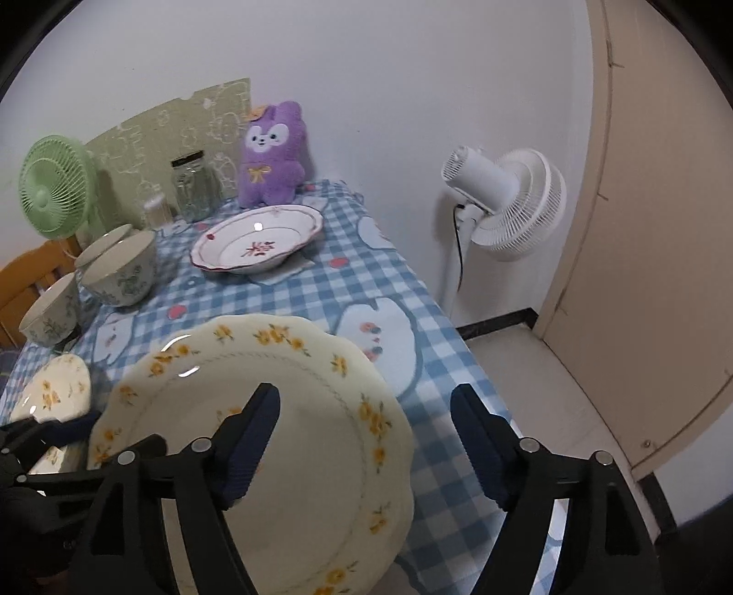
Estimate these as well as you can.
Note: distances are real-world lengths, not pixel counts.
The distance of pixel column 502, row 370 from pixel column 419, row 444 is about 1.057 m.
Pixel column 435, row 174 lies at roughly 0.656 m from the camera.
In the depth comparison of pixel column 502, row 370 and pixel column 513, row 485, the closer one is pixel column 513, row 485.
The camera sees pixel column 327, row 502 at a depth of 0.123 m.
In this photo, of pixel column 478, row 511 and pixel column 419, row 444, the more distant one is pixel column 419, row 444.
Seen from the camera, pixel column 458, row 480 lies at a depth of 0.139 m.
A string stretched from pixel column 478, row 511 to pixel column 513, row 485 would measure 0.091 m.
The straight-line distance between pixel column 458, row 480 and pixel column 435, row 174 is 0.707 m.
